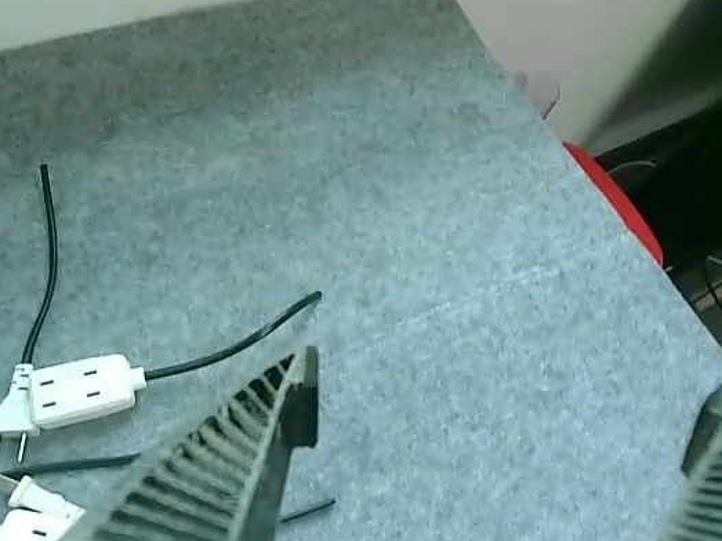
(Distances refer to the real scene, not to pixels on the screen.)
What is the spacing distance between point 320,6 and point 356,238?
0.757 feet

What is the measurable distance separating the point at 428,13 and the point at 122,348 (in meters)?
0.395

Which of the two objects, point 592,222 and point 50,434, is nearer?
point 50,434

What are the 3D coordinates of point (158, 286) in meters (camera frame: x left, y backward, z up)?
(0.127, -0.394, -0.010)

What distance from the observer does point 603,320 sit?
45.4 centimetres

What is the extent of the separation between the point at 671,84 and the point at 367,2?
86.9 centimetres

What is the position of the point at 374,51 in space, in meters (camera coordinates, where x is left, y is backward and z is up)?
(-0.012, -0.526, 0.187)

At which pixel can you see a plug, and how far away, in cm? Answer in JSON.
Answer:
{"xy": [6, 417], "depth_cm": 33.2}

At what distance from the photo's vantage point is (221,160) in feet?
1.460

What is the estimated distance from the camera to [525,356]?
0.427m

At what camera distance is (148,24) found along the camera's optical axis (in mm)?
486

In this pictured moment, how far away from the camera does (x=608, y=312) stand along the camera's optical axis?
458 millimetres

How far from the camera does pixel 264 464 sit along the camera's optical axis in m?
0.097

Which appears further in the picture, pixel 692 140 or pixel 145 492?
pixel 692 140

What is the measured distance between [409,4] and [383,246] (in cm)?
25.7

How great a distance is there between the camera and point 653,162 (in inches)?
53.12

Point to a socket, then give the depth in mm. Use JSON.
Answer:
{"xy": [83, 389], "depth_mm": 338}

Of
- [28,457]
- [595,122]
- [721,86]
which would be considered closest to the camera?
[28,457]

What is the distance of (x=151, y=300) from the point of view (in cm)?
38.8
